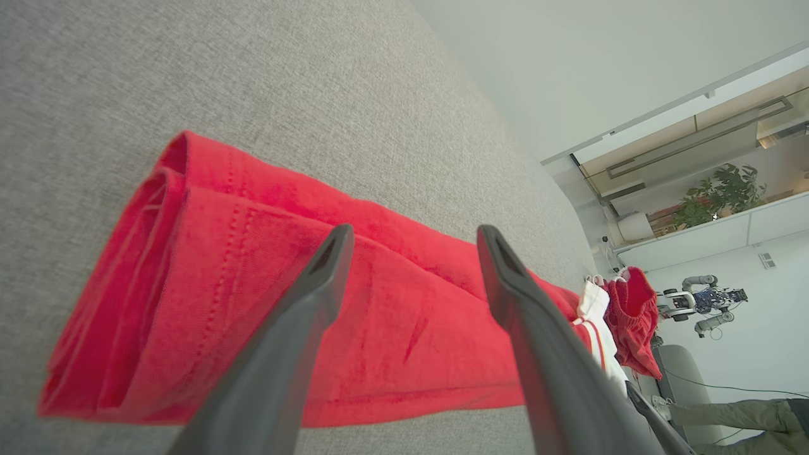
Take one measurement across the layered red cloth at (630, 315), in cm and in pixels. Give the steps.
Real size ≈ 15.5 cm
Edge pixels: (628, 267), (634, 369)
Size in the image = sqrt((634 - 628)^2 + (369 - 267)^2) = 102 px
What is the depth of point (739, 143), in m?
2.818
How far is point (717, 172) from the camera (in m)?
3.213
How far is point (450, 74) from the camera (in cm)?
33.3
